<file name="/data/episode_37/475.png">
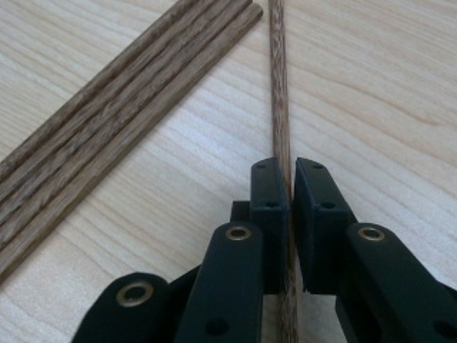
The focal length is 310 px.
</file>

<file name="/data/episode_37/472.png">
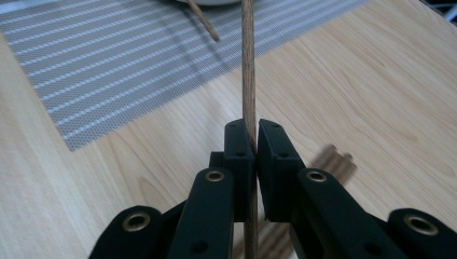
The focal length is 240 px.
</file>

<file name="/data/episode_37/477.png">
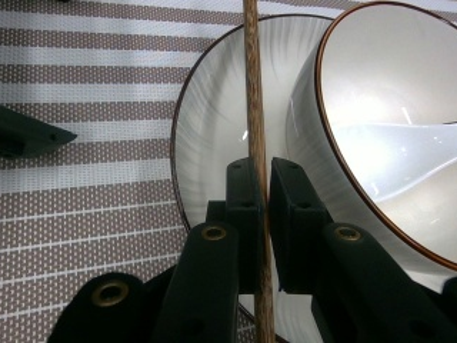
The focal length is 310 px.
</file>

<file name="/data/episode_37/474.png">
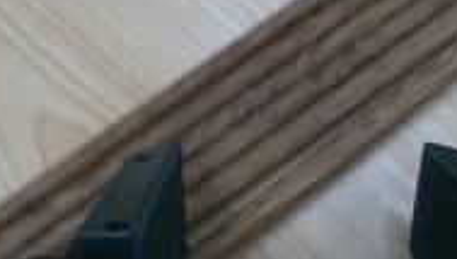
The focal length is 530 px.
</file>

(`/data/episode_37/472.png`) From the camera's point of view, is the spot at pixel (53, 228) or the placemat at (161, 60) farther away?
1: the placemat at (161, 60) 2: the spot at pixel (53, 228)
1
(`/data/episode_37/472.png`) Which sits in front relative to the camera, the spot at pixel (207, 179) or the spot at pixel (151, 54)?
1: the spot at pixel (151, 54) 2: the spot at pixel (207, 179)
2
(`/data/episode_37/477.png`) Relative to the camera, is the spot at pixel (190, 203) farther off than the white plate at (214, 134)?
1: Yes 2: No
2
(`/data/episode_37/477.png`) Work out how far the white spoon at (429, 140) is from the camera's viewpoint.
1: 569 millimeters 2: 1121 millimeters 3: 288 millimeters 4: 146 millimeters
4
